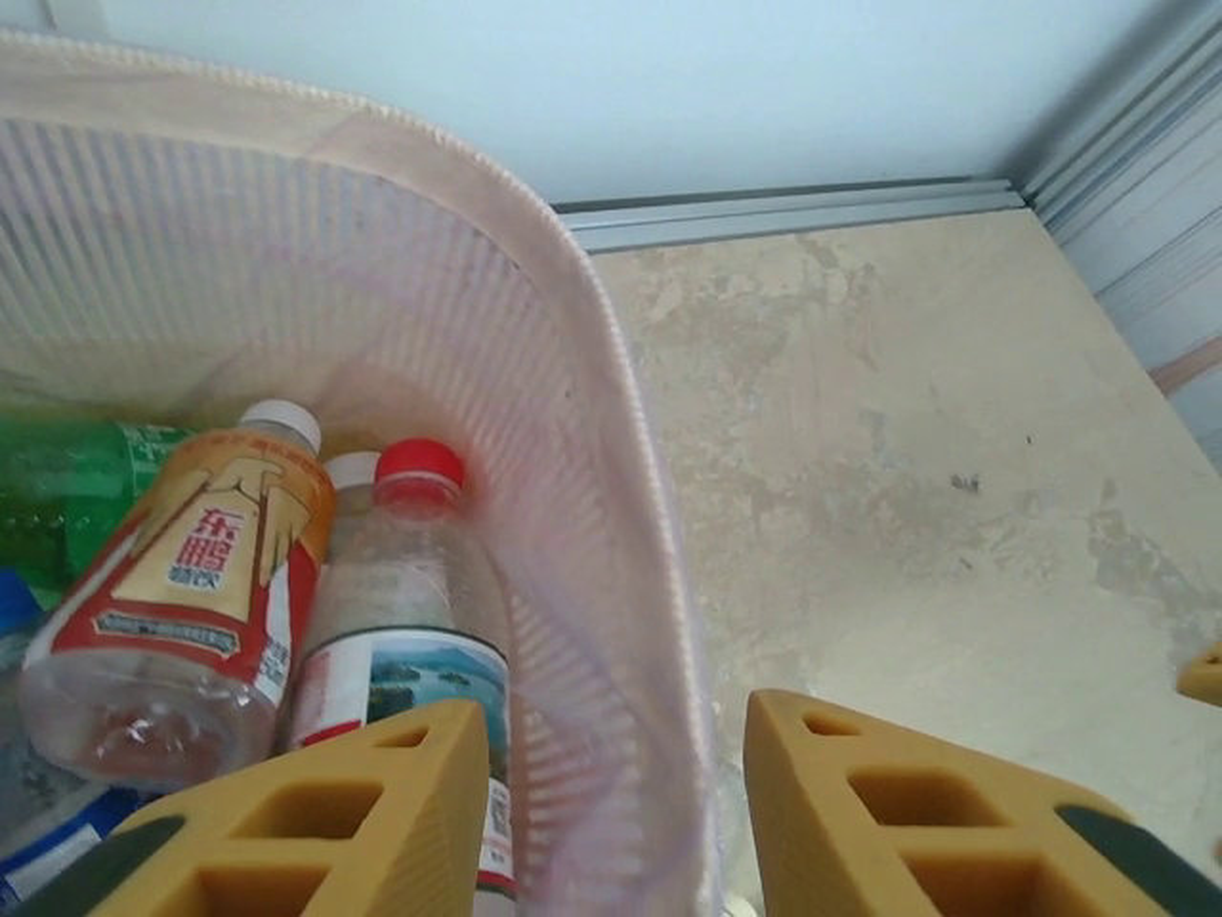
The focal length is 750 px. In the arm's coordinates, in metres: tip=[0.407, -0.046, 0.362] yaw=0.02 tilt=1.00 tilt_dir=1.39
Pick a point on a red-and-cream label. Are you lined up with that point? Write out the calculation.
Red-and-cream label: at (193, 595)
Going straight down, the gripper lands at: (407, 835)
Gap right in the image ≈ -0.077 m
Gap up in the image ≈ 0.045 m
Image right, in the arm's axes = (cos(yaw), sin(yaw)) = (cos(0.02), sin(0.02)) = (1.000, 0.020)
Image up, in the arm's axes = (-sin(yaw), cos(yaw)) = (-0.020, 1.000)
Move = gap right × image right + gap up × image up = -0.077 × (1.000, 0.020) + 0.045 × (-0.020, 1.000) = (-0.078, 0.043) m
Target = tip + move = (0.407, -0.046) + (-0.078, 0.043) = (0.329, -0.003) m
Length of the move = √((-0.078)² + 0.043²) = 0.089 m
Lined up (within 0.02 m)? 0.089 ≥ 0.02, so no
